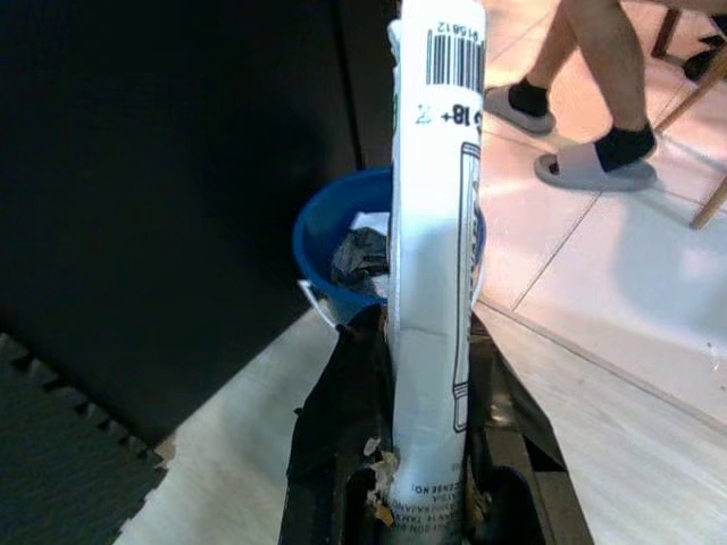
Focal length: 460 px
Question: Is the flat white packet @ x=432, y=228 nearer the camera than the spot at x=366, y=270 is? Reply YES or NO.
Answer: YES

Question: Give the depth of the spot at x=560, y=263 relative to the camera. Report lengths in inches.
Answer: 36.9 in

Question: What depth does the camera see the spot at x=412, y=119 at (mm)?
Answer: 67 mm

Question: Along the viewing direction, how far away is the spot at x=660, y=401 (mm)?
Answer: 742 mm

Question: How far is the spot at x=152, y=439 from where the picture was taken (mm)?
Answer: 770 mm

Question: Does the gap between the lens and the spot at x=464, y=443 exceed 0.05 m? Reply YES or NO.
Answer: YES

